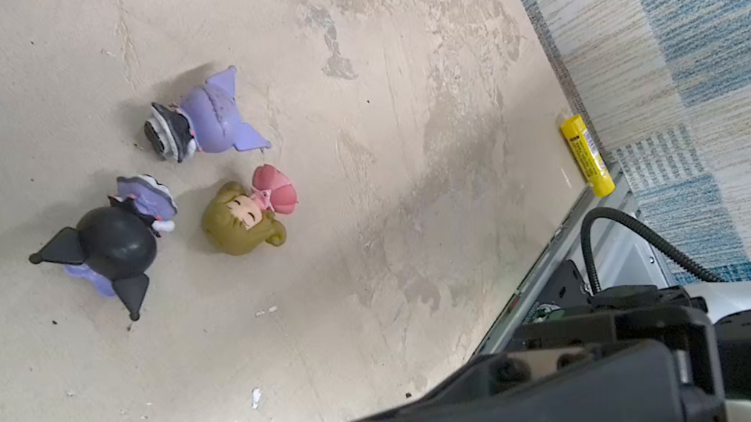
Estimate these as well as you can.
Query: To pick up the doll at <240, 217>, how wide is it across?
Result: The doll at <240, 217>: about 0.056 meters.
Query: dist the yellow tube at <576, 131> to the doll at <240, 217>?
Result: roughly 0.444 meters
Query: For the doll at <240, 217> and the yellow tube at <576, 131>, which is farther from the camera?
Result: The yellow tube is more distant.
